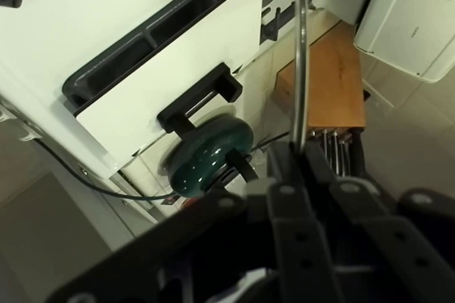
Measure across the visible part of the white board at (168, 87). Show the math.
Physical span ≈ 30.7 cm
Edges: (99, 141), (261, 15)
Apparent span = √((261 − 99)² + (141 − 15)²) = 205 px
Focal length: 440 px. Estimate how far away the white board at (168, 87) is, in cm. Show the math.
Depth = focal length × physical span / apparent span = 440 × 30.7 / 205 = 65.9 cm
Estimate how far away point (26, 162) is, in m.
2.479
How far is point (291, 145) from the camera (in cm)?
16.2
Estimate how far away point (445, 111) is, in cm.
98.4
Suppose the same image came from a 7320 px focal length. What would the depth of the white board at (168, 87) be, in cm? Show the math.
Depth = focal length × physical span / apparent span = 7320 × 30.7 / 205 = 1096.2 cm
